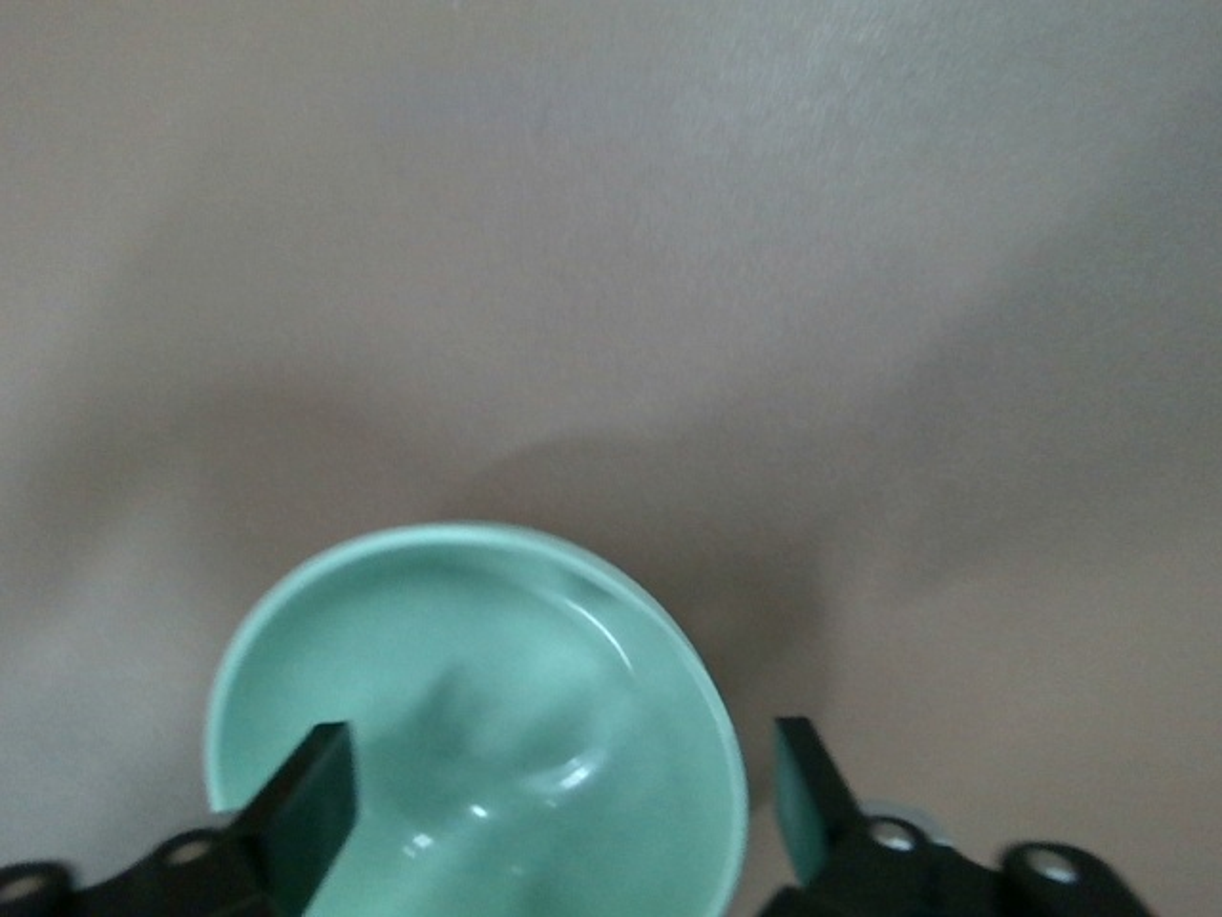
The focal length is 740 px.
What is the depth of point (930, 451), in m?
0.200
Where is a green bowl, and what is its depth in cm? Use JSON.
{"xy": [548, 763], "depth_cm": 21.0}
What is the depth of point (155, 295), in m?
0.219
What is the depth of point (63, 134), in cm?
21.4
